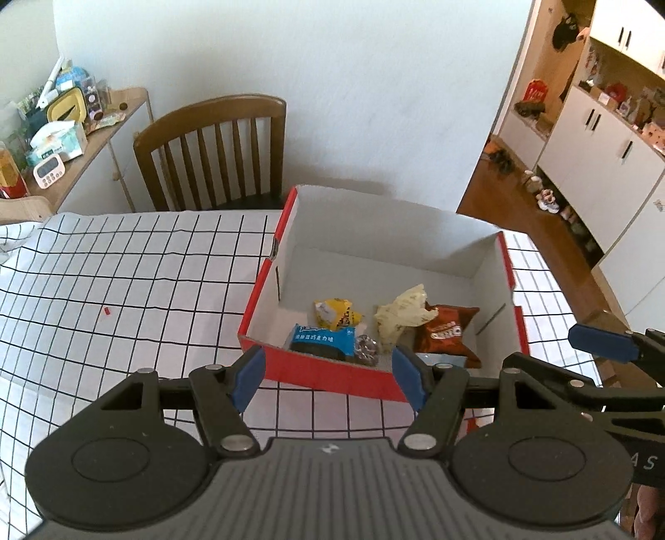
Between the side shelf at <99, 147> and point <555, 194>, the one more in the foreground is the side shelf at <99, 147>.
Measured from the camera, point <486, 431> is 58 mm away.
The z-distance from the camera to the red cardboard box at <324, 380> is 287 mm.
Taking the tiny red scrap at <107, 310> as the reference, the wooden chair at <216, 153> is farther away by 501 mm.
